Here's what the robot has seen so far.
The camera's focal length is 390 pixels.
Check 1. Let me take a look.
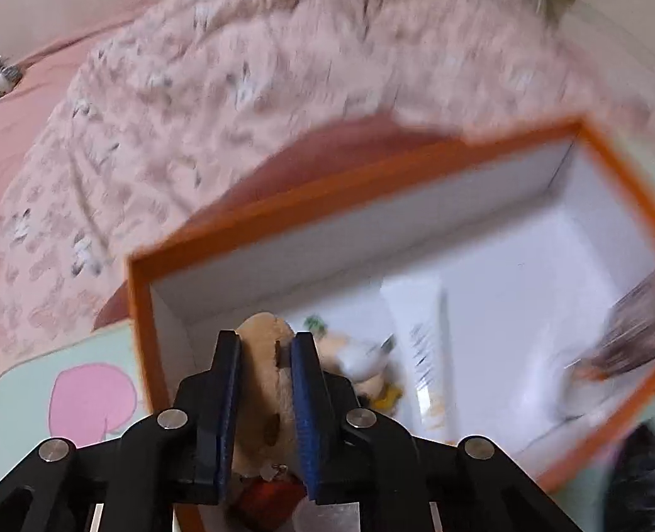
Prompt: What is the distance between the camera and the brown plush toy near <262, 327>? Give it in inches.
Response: ~4.7 inches

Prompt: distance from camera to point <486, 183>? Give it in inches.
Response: ~7.2 inches

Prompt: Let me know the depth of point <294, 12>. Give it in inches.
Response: ~25.2 inches

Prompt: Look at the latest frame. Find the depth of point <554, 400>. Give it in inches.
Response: ~6.3 inches

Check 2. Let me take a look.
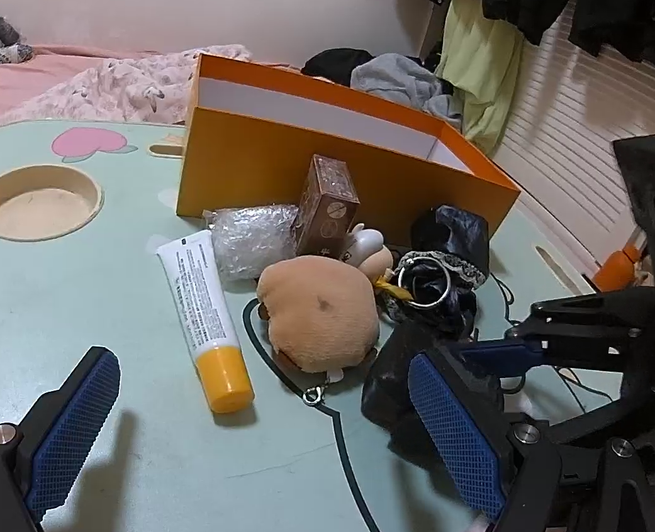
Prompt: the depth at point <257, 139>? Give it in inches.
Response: ~7.2 inches

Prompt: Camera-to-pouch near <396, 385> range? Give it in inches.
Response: ~5.5 inches

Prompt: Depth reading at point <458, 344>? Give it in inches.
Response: ~6.6 inches

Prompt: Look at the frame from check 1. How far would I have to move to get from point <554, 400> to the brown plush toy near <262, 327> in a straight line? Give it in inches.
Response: ~5.9 inches

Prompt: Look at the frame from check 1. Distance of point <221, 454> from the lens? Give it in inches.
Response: ~2.7 inches

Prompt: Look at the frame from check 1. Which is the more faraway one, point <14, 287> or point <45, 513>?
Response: point <14, 287>

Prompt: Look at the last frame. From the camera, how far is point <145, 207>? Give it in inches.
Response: ~7.9 inches

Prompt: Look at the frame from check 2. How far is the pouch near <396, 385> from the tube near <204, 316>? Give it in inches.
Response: ~3.0 inches

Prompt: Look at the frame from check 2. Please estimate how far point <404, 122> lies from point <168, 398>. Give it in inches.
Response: ~12.1 inches

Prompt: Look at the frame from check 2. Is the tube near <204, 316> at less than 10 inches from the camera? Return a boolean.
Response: true

